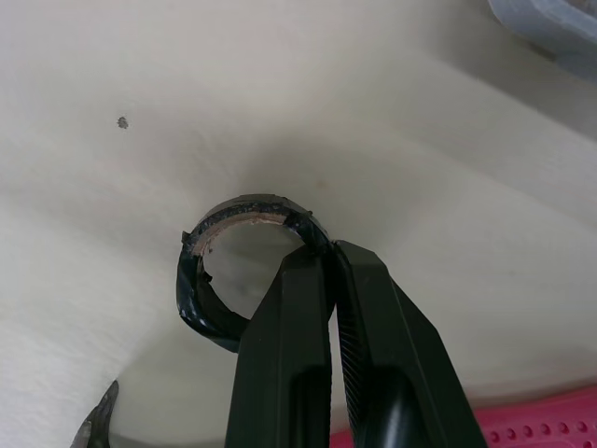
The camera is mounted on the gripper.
Prompt: Given 4.3 centimeters, is the spot at (247, 126) nearer the camera than that? (Y/N)
Response: N.

Prompt: How distant is the spot at (247, 126) from the spot at (279, 92)?
Response: 1.3 centimeters.

Prompt: I want to know how far the spot at (437, 255) is from the camera.
Response: 11.3 centimeters.

Prompt: How far back from the lens is the spot at (279, 92)?
Response: 10.3 centimeters.

Prompt: Can you tell how far the spot at (338, 242) is from the camera?
Response: 9.3 centimeters.

Prompt: depth from camera for the spot at (381, 176)
Response: 10.7 centimeters.

